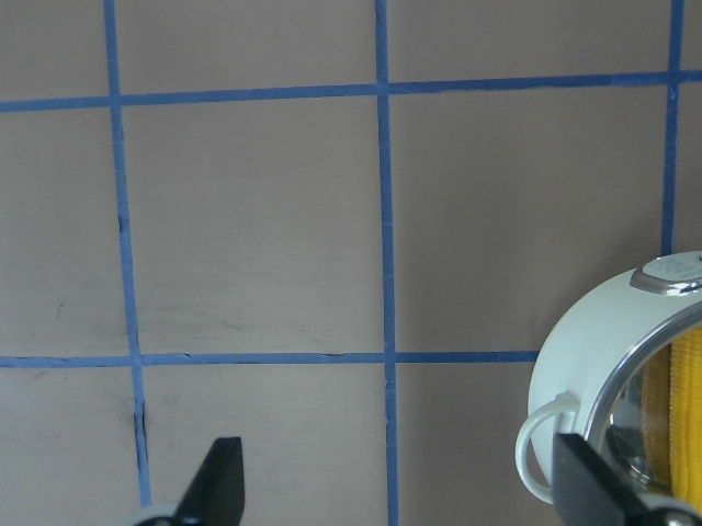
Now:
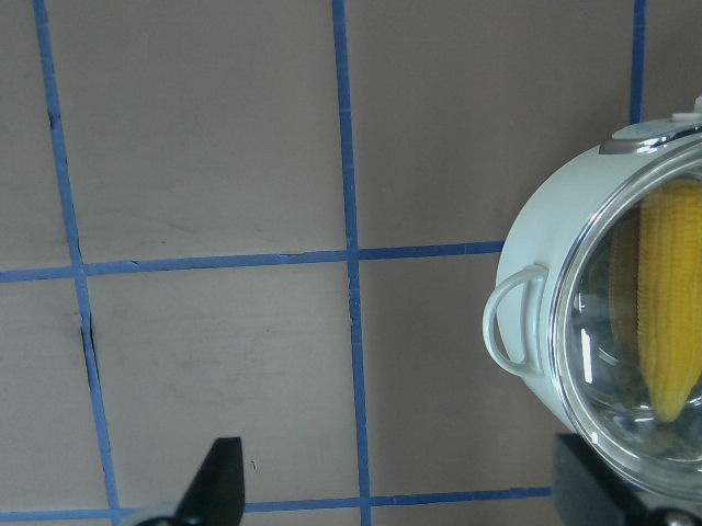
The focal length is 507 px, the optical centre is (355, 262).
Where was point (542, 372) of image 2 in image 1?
hidden
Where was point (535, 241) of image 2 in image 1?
[568, 368]
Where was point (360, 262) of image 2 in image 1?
[397, 365]
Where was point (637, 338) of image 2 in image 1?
[669, 460]
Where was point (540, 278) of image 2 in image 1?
[572, 412]
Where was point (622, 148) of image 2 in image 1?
[654, 285]
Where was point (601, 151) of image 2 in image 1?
[633, 282]
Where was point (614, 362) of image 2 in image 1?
[646, 480]
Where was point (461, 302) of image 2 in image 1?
[494, 408]
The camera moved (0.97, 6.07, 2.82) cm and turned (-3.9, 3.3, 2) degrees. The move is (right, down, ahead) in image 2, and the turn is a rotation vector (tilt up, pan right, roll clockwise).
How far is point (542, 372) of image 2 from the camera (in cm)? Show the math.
Same point in image 1: hidden, so can't triangulate
Depth: about 31.9 cm
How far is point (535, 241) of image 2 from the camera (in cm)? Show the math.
Same point in image 1: (568, 368)
Lens distortion: small
Without the rotation = (568, 368) rotated by (3.9, -3.3, -2) degrees = (535, 324)
Parallax in y = 324 - 241 = 83 px
Pixels from centre = 324 - 262 = 62 px
Depth = (focal length * move down - pixels from centre * move ahead) / parallax = (507 * 6.07 - 62 * 2.82) / 83 = (3077.49 - 174.84) / 83 = 2902.65 / 83 = 35.0 cm
